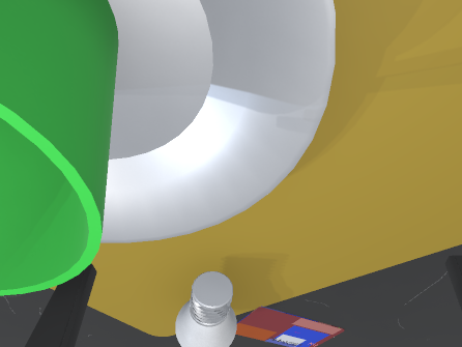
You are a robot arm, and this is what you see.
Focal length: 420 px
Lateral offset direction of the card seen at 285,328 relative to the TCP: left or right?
right
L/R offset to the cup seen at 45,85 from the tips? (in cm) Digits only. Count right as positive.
-4.6
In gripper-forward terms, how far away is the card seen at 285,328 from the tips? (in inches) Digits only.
3.2
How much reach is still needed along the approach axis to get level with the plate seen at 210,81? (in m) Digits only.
0.073
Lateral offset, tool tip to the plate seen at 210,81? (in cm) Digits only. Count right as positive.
-2.2
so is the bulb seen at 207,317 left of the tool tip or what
Yes.
